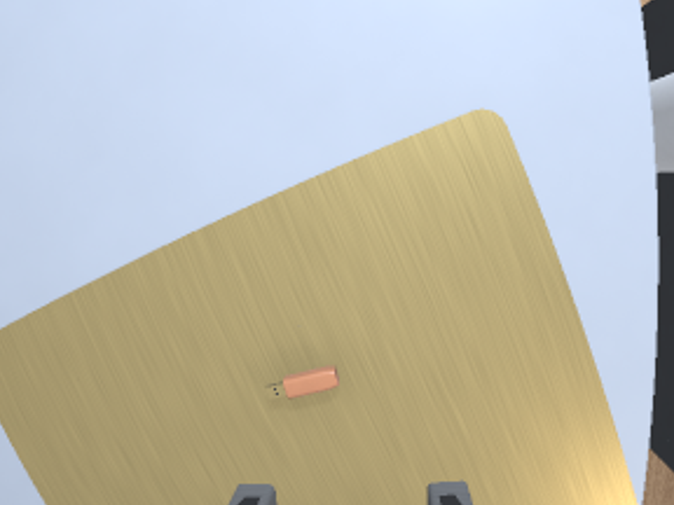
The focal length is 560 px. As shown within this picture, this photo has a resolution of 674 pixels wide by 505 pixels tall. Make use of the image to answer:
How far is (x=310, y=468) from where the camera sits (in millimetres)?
353

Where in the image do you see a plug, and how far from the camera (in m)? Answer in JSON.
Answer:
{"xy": [305, 382], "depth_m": 0.334}

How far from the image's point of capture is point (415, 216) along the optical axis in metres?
0.331

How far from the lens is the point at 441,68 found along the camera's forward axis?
1.055 feet

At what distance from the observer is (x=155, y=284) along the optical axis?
34.8 centimetres

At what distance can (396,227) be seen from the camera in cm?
33.3

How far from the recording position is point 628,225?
32.2 cm
